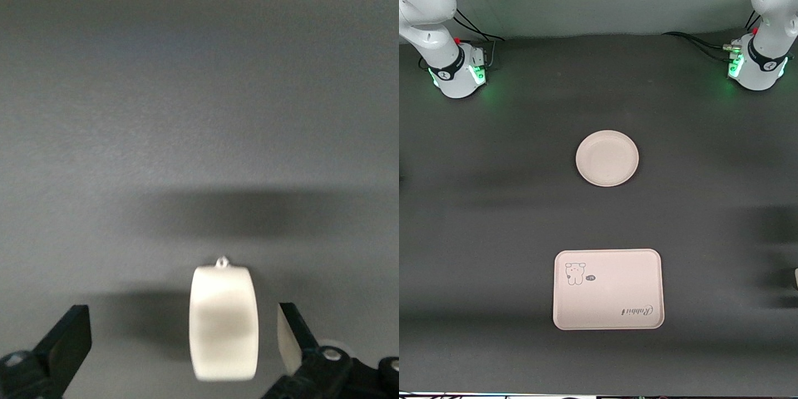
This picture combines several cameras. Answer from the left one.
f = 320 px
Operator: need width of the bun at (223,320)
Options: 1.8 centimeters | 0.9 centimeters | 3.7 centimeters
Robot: 3.7 centimeters
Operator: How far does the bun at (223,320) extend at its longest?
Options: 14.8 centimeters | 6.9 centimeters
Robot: 6.9 centimeters
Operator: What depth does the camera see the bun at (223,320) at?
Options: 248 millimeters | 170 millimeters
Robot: 170 millimeters
